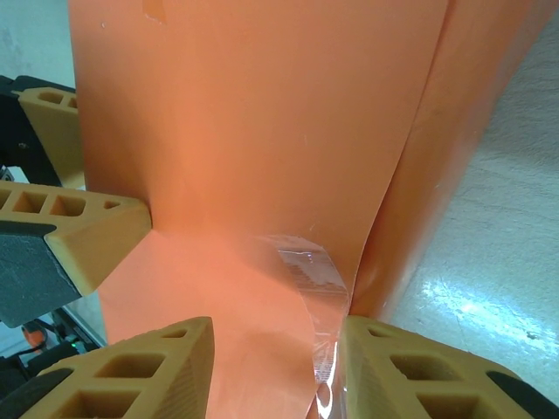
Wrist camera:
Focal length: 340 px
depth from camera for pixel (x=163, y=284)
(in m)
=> roughly 0.155 meters
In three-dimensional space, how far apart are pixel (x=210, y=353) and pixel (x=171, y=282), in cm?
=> roughly 6.7 centimeters
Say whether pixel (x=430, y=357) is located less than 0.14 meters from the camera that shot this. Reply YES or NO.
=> YES
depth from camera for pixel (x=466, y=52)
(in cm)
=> roughly 6.5 centimeters
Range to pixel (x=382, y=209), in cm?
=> roughly 8.6 centimeters
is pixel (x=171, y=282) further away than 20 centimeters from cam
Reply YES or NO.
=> NO
